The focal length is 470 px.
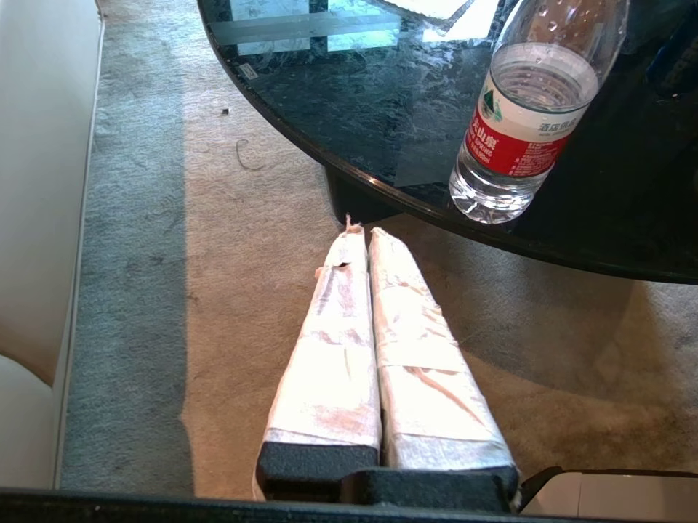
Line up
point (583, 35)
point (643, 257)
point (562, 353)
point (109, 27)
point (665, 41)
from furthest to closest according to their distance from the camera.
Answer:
point (109, 27), point (562, 353), point (665, 41), point (643, 257), point (583, 35)

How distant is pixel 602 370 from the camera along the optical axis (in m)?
0.793

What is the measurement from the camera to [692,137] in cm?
45.8

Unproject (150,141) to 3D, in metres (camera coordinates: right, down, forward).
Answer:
(-0.433, -0.260, 1.002)

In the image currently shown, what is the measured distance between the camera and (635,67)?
50.7 centimetres

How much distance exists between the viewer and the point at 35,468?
477mm

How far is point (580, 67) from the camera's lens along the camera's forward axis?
0.896ft

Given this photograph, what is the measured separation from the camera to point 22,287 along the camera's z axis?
49.2 centimetres

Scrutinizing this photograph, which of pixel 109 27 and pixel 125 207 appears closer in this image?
pixel 125 207

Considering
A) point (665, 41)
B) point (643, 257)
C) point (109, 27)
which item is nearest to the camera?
point (643, 257)

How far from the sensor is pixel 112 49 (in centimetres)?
115.5

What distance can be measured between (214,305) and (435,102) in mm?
528

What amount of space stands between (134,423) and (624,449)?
0.747 meters

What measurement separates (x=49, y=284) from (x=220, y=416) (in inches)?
12.48

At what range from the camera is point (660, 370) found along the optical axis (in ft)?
2.619

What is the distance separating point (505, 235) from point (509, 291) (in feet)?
1.637

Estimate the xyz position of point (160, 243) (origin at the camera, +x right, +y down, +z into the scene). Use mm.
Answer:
(-357, -33, 869)

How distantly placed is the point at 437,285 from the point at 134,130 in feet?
2.389

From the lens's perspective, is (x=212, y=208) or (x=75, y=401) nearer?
(x=75, y=401)

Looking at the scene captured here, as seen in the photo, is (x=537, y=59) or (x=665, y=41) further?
(x=665, y=41)

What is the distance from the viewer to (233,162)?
0.981 metres

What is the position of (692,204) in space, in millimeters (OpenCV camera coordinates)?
(287, -48, 414)

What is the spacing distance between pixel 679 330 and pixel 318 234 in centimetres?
64.7
